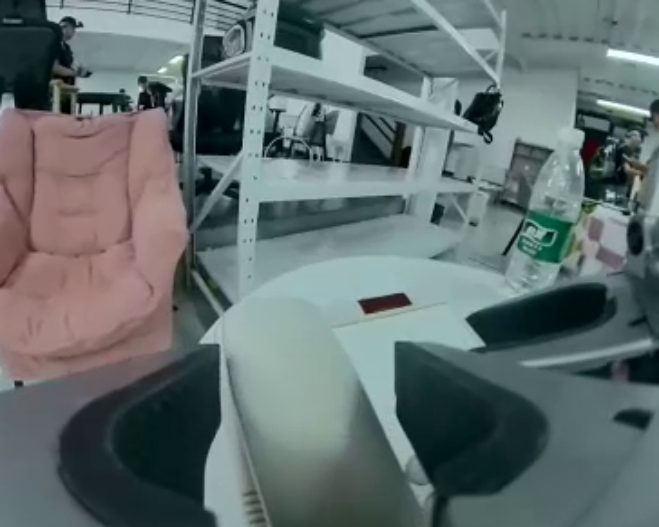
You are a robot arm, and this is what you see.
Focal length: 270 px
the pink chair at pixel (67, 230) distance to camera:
65.1 cm
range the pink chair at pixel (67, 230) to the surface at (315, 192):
82.0 cm
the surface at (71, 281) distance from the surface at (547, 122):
626.5 cm
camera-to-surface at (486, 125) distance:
157.0 cm
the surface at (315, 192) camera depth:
81.9 cm
